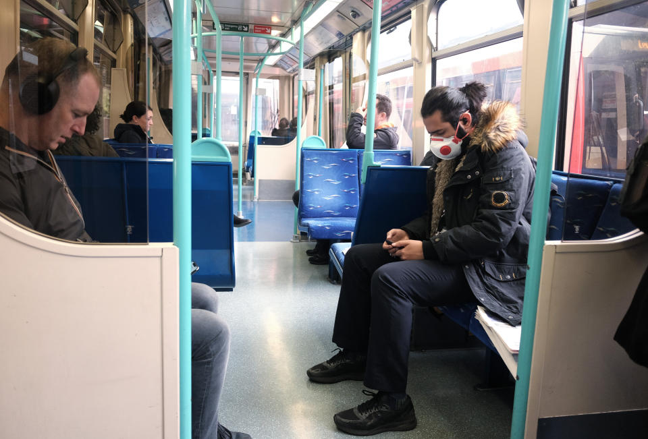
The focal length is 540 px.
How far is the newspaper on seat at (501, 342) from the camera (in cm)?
179.4
